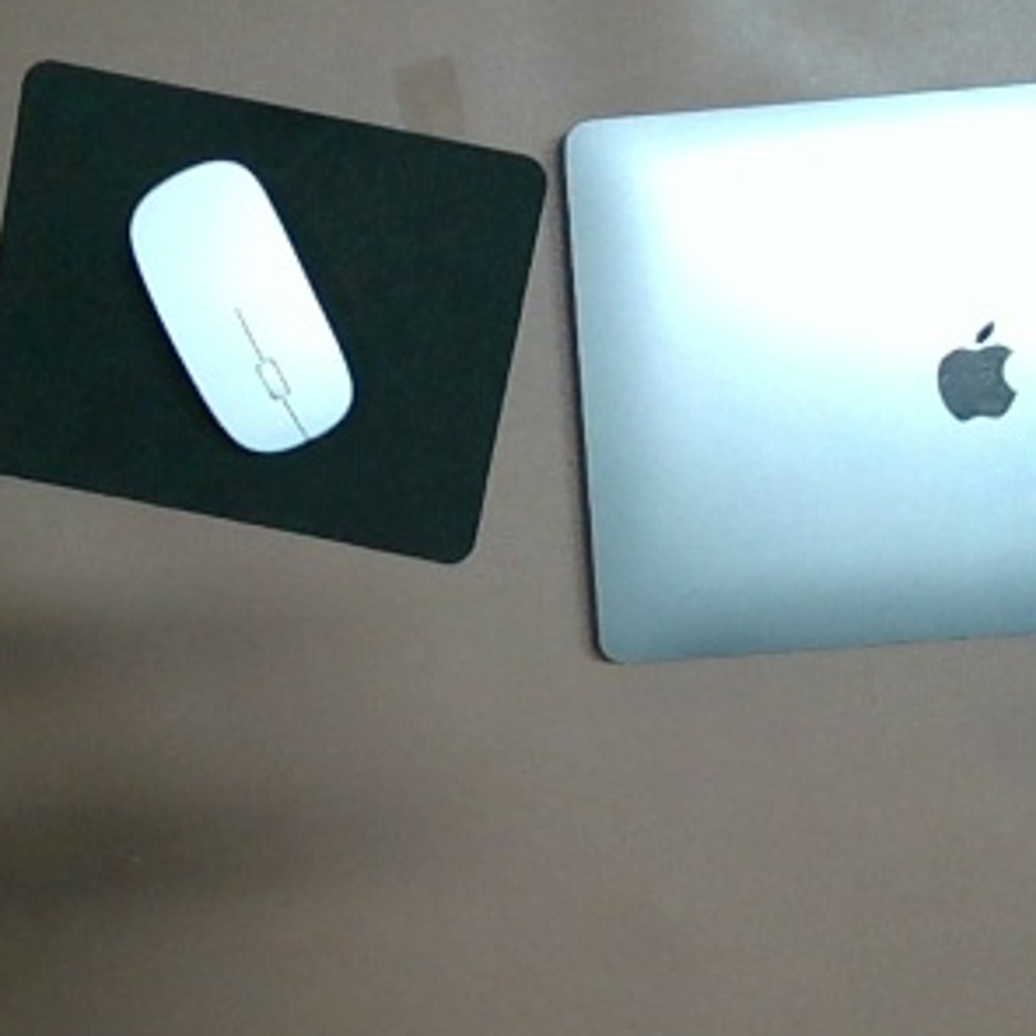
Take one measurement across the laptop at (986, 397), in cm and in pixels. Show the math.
Actual span ~ 20.8 cm
Edges: (964, 91), (1004, 632)
Apparent span = sqrt((1004 - 964)**2 + (632 - 91)**2) = 542 px
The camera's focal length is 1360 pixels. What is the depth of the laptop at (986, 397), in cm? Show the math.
Distance = focal length * actual span / apparent span = 1360 * 20.8 / 542 = 52.2 cm
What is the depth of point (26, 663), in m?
0.563
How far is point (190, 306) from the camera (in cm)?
51.1
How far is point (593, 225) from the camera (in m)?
0.516
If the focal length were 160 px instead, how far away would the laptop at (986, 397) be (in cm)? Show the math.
Distance = focal length * actual span / apparent span = 160 * 20.8 / 542 = 6.1 cm
